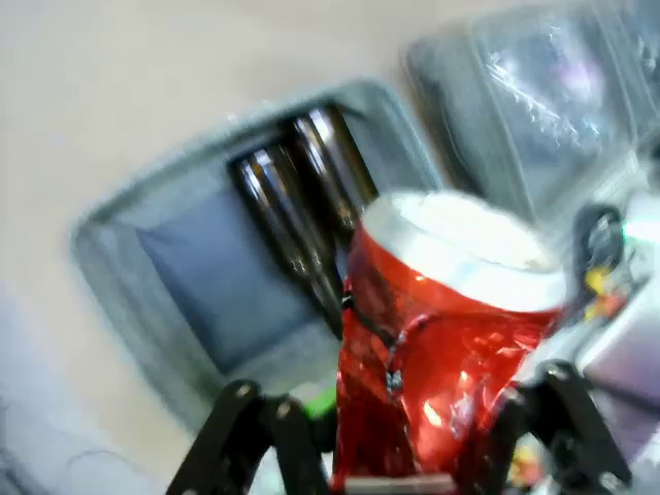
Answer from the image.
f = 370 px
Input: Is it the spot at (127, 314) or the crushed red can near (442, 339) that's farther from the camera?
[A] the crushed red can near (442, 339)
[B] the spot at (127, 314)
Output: [B]
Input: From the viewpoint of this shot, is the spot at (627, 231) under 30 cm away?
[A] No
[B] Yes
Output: [A]
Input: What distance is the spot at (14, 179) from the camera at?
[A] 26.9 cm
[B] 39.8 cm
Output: [A]
